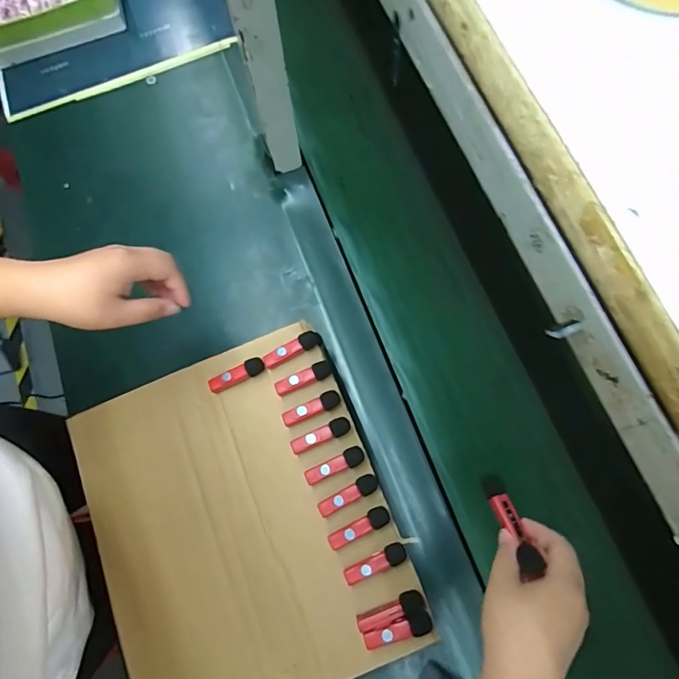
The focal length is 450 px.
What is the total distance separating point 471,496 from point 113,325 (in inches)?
17.53

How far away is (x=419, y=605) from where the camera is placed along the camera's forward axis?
42.8cm

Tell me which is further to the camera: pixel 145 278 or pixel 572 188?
pixel 145 278

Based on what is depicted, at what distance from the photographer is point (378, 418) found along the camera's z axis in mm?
570

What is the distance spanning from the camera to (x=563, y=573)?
34.6cm

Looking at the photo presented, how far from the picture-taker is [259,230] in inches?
25.25

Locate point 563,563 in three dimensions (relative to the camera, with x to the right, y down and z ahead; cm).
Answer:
(17.5, 17.5, 35.3)

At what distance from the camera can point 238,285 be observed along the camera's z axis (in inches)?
24.46

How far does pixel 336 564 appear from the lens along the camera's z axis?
0.450 m

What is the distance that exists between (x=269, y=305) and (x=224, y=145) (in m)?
0.266

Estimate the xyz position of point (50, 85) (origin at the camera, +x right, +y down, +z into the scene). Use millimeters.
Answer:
(-479, -420, 748)

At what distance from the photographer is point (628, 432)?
0.149m

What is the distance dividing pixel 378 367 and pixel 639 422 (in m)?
0.438

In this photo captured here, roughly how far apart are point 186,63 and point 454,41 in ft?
2.330

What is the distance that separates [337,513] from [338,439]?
75 mm

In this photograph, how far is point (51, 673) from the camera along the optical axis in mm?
423

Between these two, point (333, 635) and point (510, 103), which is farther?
point (333, 635)

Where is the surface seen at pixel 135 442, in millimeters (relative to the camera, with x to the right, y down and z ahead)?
(-239, 120, 528)

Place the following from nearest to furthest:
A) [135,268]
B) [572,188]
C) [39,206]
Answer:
[572,188] < [135,268] < [39,206]

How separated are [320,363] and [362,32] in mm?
481

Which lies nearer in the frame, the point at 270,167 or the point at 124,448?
the point at 124,448

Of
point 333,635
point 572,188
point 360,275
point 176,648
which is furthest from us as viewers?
point 360,275

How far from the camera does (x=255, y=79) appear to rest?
0.487 metres
